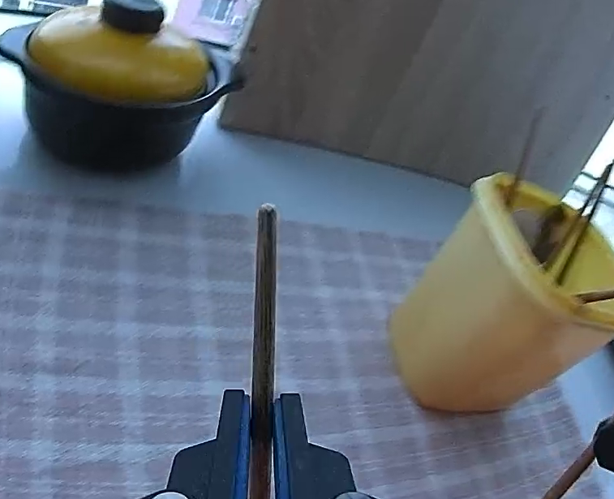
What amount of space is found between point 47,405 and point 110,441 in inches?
1.53

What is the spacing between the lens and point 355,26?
0.443 meters

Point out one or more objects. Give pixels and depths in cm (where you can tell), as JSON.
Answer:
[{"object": "yellow lid", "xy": [122, 89], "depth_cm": 31.3}, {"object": "dark wooden chopstick", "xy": [264, 294]}]

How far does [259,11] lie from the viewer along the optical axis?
41.0 cm

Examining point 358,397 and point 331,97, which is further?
point 331,97

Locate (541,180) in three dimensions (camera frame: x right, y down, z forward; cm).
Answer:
(34.3, -10.3, 67.0)

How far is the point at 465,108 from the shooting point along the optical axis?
547 millimetres

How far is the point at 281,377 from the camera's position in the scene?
30.6 centimetres

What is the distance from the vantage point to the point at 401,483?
289 mm

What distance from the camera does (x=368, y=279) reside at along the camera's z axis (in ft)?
1.335

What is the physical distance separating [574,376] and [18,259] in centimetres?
51.0

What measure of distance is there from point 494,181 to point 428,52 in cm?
24.0

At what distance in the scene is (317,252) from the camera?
40.2 centimetres

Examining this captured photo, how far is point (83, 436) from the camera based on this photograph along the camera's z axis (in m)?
0.225

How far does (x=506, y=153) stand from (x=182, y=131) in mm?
437

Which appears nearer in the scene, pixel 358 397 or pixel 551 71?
pixel 358 397

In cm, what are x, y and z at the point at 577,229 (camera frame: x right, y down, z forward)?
(21.2, -1.9, 35.0)

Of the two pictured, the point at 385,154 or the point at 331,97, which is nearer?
the point at 331,97
